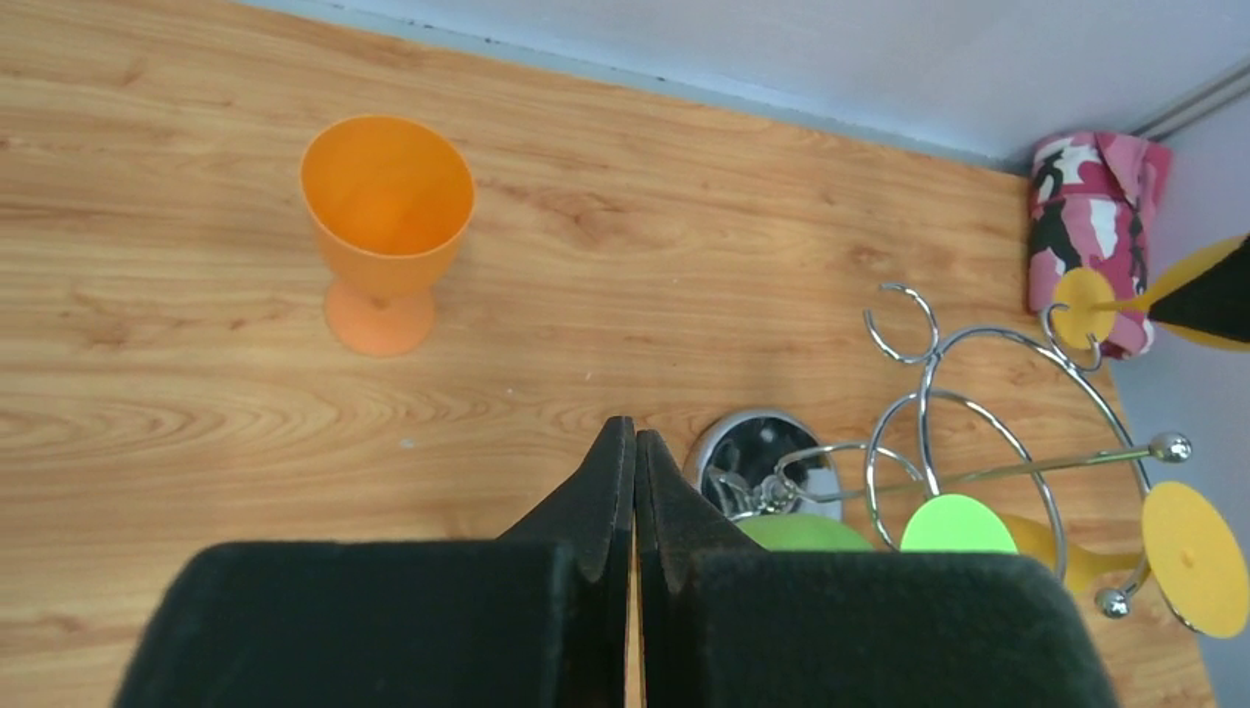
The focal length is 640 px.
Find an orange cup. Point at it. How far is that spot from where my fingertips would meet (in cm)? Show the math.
Where the fingertips would meet: pixel (633, 440), depth ~ 14.9 cm
Orange cup: pixel (383, 170), depth ~ 35.4 cm
Forward = object depth - fingertip depth = 35.4 - 14.9 = 20.5 cm
Right of the fingertips ~ -14.0 cm
Down from the fingertips ~ -12.5 cm
Total distance = sqrt(forward**2 + right**2 + down**2) = sqrt(20.5**2 + (-14.0)**2 + (-12.5)**2) = 27.8 cm
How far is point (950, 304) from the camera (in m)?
0.697
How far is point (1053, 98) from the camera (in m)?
0.736
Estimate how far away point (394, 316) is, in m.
0.457
